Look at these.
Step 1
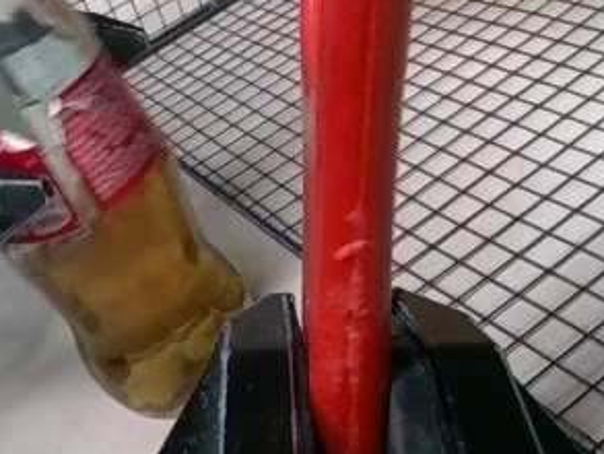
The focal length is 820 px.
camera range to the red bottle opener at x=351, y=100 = 6 cm
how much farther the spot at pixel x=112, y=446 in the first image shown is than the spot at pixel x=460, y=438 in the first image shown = 17 cm
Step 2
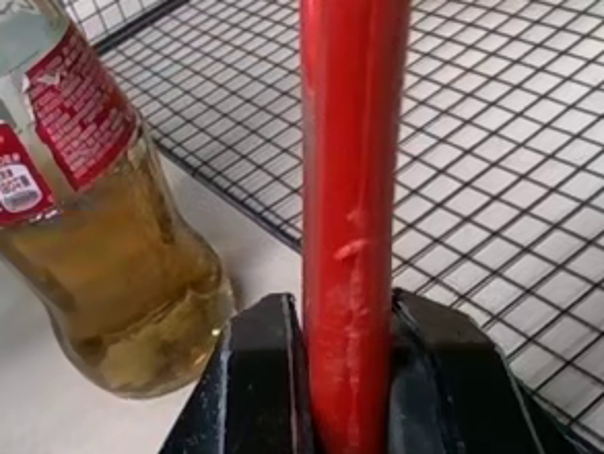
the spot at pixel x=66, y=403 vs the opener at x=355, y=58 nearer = The opener at x=355, y=58
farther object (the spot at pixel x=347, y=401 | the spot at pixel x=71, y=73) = The spot at pixel x=71, y=73
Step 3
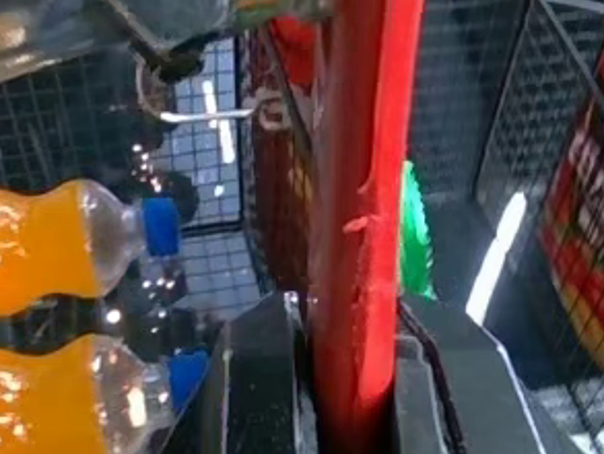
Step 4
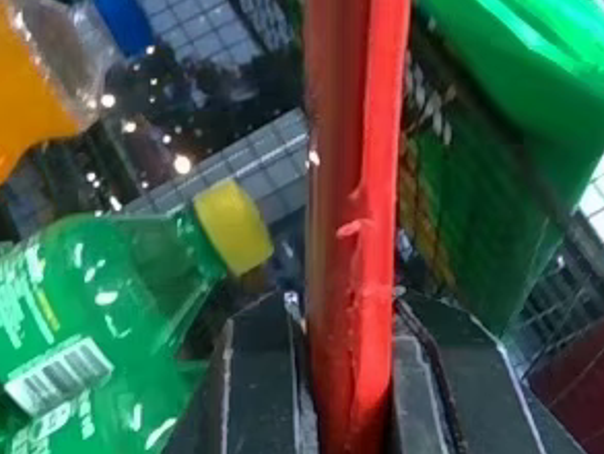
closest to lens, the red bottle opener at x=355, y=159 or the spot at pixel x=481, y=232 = The red bottle opener at x=355, y=159
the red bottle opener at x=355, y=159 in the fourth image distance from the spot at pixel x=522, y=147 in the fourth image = 9 cm
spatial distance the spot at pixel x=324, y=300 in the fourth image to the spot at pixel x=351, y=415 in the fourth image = 1 cm
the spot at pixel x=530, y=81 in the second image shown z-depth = 29 cm
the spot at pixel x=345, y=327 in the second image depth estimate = 7 cm
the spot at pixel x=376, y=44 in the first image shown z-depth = 6 cm
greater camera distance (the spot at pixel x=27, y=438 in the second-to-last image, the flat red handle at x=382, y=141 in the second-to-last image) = The spot at pixel x=27, y=438 in the second-to-last image
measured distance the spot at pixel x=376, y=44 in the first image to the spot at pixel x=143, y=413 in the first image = 19 cm
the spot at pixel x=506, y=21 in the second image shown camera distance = 33 cm
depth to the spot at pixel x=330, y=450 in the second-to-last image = 7 cm
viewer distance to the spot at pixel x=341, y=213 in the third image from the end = 6 cm
